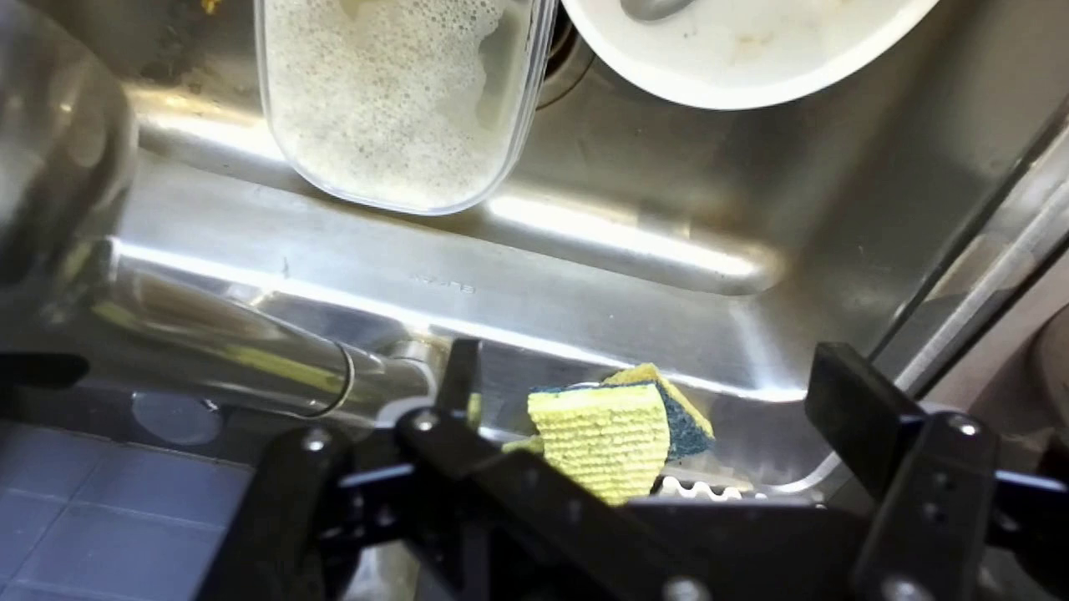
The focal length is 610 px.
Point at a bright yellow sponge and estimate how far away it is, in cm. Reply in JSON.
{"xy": [603, 424], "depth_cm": 31.4}
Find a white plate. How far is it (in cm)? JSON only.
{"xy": [740, 53], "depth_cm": 34.8}
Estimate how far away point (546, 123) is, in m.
0.401
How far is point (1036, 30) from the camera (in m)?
0.272
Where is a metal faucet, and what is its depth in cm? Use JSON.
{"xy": [157, 336], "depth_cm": 14.2}
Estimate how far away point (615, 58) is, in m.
0.340
